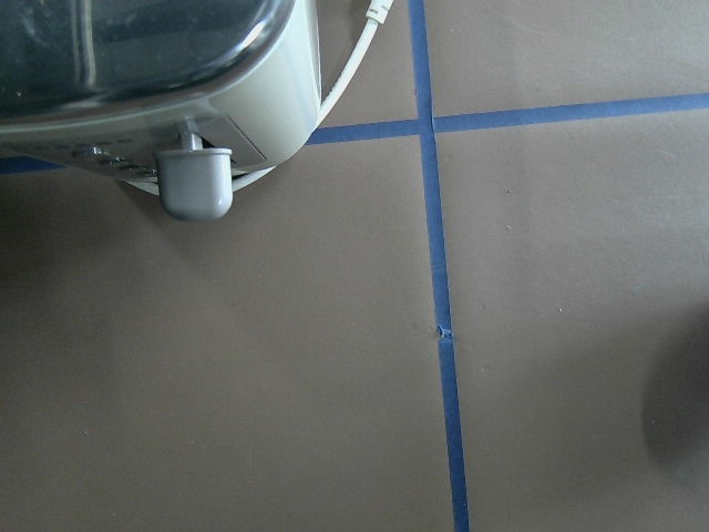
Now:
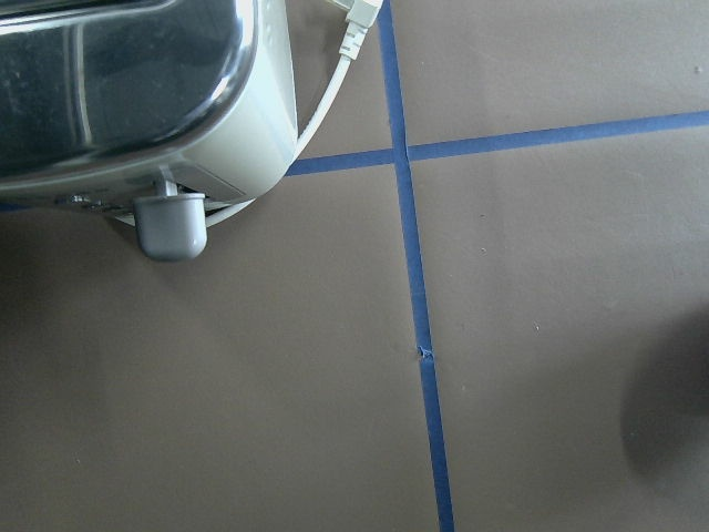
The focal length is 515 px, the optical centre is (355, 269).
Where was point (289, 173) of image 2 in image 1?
[310, 141]
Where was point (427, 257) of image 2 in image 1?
[449, 234]
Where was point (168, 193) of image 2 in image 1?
[194, 147]
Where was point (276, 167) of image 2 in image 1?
[299, 133]
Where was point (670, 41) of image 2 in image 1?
out of view
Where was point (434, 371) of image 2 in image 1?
[453, 352]
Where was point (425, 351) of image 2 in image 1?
[445, 331]
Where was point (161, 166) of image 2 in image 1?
[186, 116]
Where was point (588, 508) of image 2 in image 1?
[605, 495]
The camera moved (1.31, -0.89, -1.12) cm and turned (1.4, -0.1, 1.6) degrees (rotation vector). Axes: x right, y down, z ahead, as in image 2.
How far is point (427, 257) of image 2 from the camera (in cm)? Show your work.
In image 1: (449, 234)
Lens distortion: small
Without the rotation = (449, 234) rotated by (-1.4, 0.1, -1.6) degrees = (449, 244)
Shift in x = 449 - 427 = 22 px
Pixels from centre = 449 - 355 = 94 px
Depth = (focal length * move right - pixels from centre * move ahead) / shift = (515 * 1.31 - 94 * (-1.12)) / 22 = (674.65 - (-105.28)) / 22 = 779.93 / 22 = 35.5 cm
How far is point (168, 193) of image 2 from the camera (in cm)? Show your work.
In image 1: (194, 147)
Lens distortion: small
Without the rotation = (194, 147) rotated by (-1.4, 0.1, -1.6) degrees = (193, 165)
Shift in y = 165 - 193 = -28 px
Pixels from centre = 165 - 269 = -104 px
Depth = (focal length * move down - pixels from centre * move ahead) / shift = (515 * (-0.89) - (-104) * (-1.12)) / (-28) = (-458.35 - 116.48) / (-28) = -574.83 / (-28) = 20.5 cm
